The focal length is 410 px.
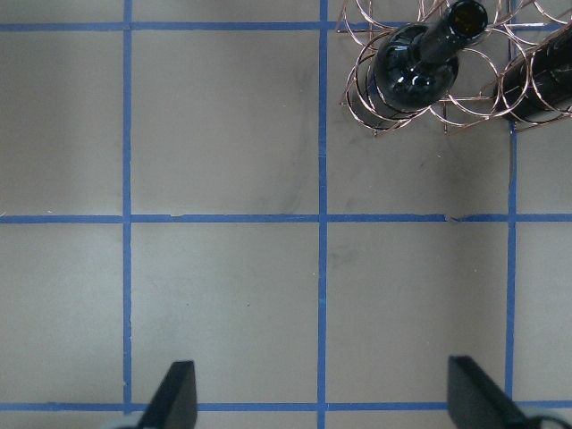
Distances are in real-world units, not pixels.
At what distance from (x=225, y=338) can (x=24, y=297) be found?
0.845 feet

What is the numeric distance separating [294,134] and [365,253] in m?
0.172

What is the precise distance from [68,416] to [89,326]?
11.9 centimetres

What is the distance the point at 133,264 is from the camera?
0.516 meters

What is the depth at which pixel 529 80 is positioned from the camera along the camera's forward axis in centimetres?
40.6

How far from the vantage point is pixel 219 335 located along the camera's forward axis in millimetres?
518

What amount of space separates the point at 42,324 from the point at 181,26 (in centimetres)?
41.1

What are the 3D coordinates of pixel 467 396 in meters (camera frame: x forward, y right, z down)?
(0.129, 0.055, 0.058)

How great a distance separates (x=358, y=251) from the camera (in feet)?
1.694

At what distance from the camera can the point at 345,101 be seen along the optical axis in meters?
0.510

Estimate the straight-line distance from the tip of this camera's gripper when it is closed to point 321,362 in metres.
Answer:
0.383

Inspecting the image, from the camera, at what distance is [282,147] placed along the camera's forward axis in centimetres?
51.2

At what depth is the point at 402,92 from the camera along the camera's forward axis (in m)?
0.352

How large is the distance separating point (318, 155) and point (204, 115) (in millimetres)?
150

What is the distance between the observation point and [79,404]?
1.705ft

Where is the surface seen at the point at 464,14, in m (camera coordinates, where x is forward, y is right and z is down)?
(0.260, 0.109, -0.125)

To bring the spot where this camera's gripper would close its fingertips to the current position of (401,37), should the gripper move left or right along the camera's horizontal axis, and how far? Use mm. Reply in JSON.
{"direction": "right", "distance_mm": 80}

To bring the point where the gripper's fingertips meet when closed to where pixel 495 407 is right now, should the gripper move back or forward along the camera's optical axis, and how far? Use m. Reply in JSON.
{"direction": "back", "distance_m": 0.048}

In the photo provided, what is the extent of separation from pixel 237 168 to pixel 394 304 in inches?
10.23

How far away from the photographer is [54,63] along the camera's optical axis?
509 millimetres

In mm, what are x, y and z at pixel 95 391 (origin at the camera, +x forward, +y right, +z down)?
(519, -247, 226)

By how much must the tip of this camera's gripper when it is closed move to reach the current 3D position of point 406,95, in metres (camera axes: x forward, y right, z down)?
(0.193, 0.087, -0.160)
